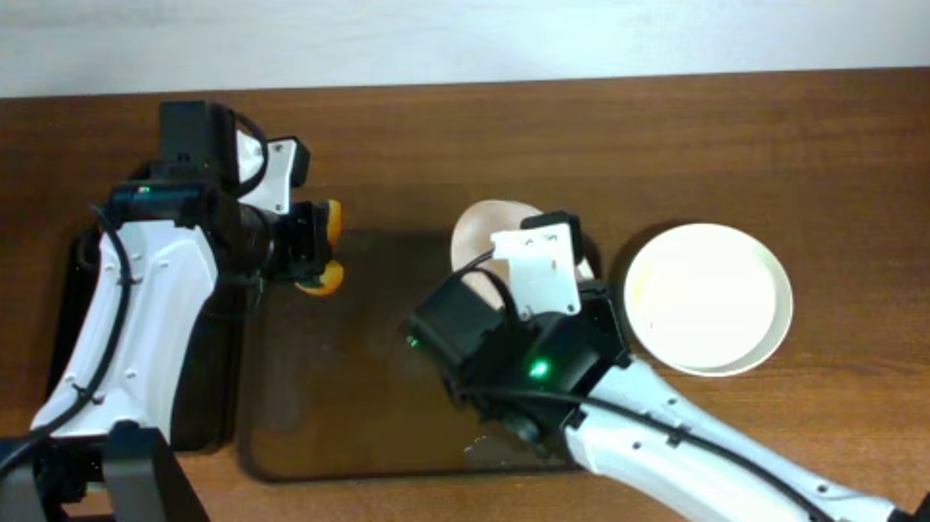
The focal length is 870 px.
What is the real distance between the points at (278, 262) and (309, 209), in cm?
5.4
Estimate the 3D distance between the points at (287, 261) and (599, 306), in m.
0.29
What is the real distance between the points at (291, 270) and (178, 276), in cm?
21.4
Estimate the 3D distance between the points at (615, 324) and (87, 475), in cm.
37.4
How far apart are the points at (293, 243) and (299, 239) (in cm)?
0.6
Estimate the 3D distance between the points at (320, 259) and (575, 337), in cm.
31.4
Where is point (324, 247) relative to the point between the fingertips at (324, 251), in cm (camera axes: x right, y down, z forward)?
0.3, -0.2, -1.3
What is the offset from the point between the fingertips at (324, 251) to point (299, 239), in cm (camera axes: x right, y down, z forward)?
-0.1, 0.1, -10.4
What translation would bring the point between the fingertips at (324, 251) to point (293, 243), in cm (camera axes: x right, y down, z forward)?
-0.6, 0.4, -10.4
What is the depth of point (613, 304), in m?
0.66
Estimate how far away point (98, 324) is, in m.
0.52
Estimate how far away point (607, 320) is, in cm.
66.7
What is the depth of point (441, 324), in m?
0.58
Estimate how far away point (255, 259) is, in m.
0.73
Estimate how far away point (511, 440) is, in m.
0.55
